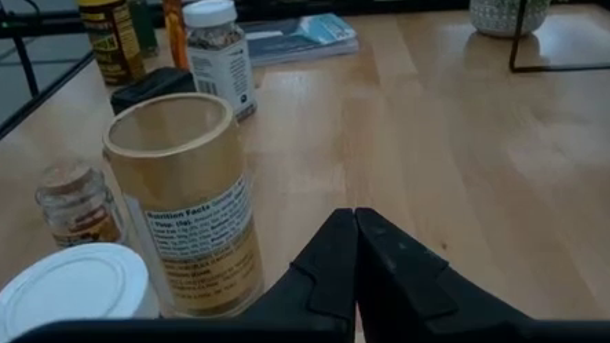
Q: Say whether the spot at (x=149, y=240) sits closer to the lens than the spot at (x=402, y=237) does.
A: Nope.
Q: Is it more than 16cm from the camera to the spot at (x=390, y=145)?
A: Yep.
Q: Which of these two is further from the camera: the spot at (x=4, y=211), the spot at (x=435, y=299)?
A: The spot at (x=4, y=211).
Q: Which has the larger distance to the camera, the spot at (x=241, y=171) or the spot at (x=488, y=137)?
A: The spot at (x=488, y=137).
